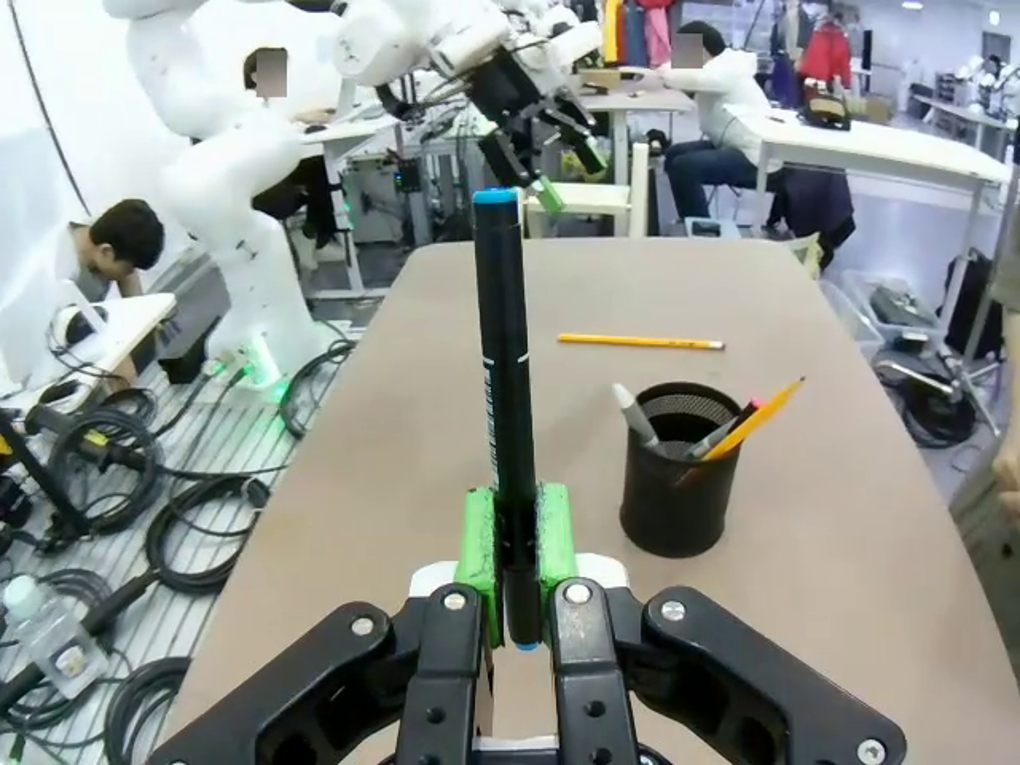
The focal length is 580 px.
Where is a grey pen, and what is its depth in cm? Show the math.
Position in the image: (631, 410)
Edge pixels: (615, 384), (657, 454)
Apparent size = sqrt((657 - 615)**2 + (454 - 384)**2) = 82 px
True size ~ 5.2 cm
Distance = focal length * true size / apparent size = 580 * 5.2 / 82 = 36.8 cm
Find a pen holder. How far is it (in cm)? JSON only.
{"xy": [674, 498], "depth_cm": 36.6}
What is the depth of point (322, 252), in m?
2.893
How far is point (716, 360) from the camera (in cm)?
58.7
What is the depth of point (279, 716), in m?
0.077
